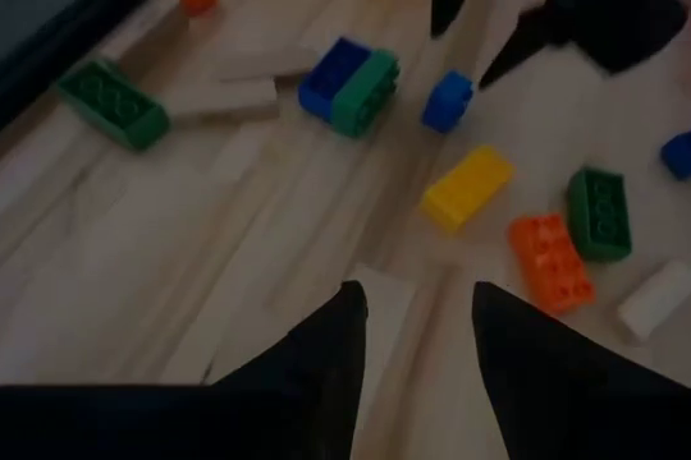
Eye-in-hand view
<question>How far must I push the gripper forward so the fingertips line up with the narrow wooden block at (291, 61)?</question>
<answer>about 244 millimetres</answer>
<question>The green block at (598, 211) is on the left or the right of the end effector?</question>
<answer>right</answer>
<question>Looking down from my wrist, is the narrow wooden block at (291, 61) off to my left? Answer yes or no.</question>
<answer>yes</answer>
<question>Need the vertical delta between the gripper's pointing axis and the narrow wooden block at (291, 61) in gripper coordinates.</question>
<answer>up 71 millimetres</answer>
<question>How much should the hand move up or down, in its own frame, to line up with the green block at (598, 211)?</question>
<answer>down 28 millimetres</answer>
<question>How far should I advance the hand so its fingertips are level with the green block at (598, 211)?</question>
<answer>about 179 millimetres</answer>
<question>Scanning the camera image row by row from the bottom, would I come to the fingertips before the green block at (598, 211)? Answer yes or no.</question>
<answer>yes</answer>
